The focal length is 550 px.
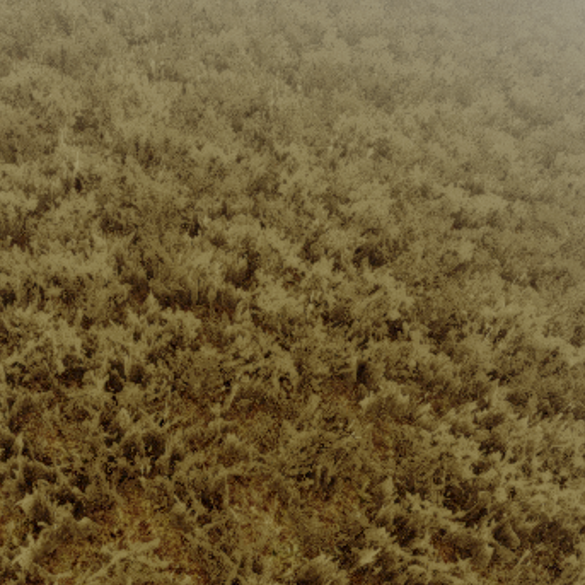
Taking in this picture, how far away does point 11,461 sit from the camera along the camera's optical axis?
3.55 metres

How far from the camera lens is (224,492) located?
156 inches

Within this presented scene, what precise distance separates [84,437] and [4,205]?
8.46ft

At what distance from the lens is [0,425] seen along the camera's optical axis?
11.8 ft

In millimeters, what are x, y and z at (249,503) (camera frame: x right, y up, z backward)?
(-329, -1607, -4052)

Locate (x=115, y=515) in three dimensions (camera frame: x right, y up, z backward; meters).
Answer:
(-1.25, -1.58, -3.72)

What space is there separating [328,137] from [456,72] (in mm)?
4634

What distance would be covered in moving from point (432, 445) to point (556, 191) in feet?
18.1

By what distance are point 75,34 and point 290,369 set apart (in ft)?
21.3

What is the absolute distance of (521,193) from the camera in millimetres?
8138

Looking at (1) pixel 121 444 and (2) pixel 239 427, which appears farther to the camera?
(2) pixel 239 427

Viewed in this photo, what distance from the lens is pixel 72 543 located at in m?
3.52

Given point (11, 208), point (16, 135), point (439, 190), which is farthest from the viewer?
point (439, 190)

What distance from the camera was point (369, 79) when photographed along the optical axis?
9046 millimetres

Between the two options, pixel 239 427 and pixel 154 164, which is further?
pixel 154 164

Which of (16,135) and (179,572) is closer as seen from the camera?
(179,572)

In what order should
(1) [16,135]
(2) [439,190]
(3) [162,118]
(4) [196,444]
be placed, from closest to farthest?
(4) [196,444] → (1) [16,135] → (3) [162,118] → (2) [439,190]

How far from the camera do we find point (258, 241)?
5.41m

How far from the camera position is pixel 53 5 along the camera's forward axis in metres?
8.06

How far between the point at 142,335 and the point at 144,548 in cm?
177

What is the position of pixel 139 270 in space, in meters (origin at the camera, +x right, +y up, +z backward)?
(-1.48, 0.20, -5.20)

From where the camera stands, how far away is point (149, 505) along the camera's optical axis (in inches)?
151

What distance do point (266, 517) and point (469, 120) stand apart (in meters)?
7.91
